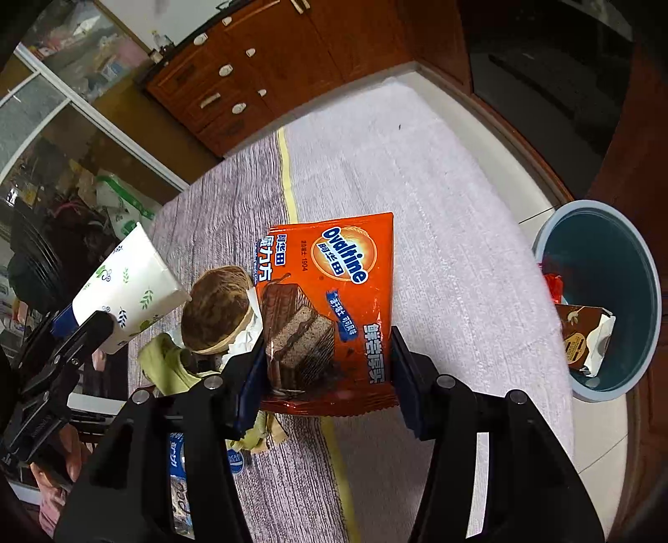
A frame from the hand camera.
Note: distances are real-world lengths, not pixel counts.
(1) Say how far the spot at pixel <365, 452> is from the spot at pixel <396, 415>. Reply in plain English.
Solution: The real-world distance between the spot at pixel <365, 452> and the spot at pixel <396, 415> is approximately 0.041 m.
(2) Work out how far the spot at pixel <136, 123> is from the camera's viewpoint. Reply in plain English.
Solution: The z-distance from the camera to the spot at pixel <136, 123> is 0.766 m.
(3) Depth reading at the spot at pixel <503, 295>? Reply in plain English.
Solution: The distance from the camera to the spot at pixel <503, 295> is 0.166 m.
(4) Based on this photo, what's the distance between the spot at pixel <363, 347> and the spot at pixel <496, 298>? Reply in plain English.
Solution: The distance of the spot at pixel <363, 347> from the spot at pixel <496, 298> is about 0.134 m.
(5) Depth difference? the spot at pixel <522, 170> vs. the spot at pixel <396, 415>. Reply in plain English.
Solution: With the spot at pixel <396, 415> set to zero depth, the spot at pixel <522, 170> sits at 0.481 m.
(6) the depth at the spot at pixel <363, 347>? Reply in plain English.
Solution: Looking through the camera, the spot at pixel <363, 347> is about 0.101 m away.
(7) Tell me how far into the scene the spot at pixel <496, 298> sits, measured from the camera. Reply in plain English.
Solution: From the viewpoint of this photo, the spot at pixel <496, 298> is 0.168 m away.
